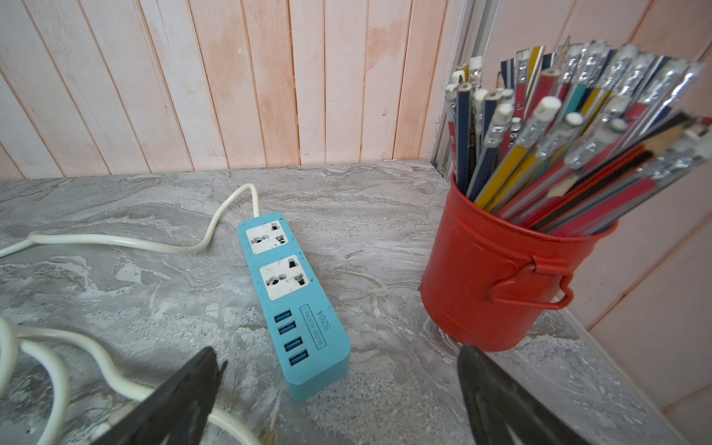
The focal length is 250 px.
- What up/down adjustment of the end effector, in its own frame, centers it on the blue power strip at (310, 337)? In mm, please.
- down by 64 mm
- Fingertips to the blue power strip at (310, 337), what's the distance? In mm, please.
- 93 mm
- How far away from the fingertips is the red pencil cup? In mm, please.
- 122 mm
